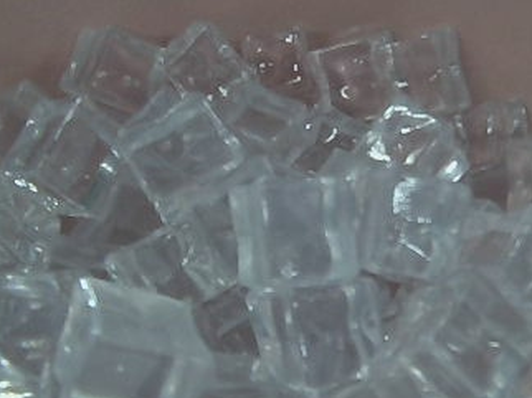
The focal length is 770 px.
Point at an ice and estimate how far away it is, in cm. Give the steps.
Location: (133, 364)
Opposite edges: (57, 352), (204, 385)
Span in the image = √((204 − 57)² + (385 − 352)²) = 151 px
Real span ≈ 2.6 cm
Distance = focal length × real span ÷ span in the image = 770 × 2.6 ÷ 151 = 13.3 cm
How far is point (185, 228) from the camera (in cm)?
17.2
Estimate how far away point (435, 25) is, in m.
0.21
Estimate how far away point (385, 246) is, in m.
0.16
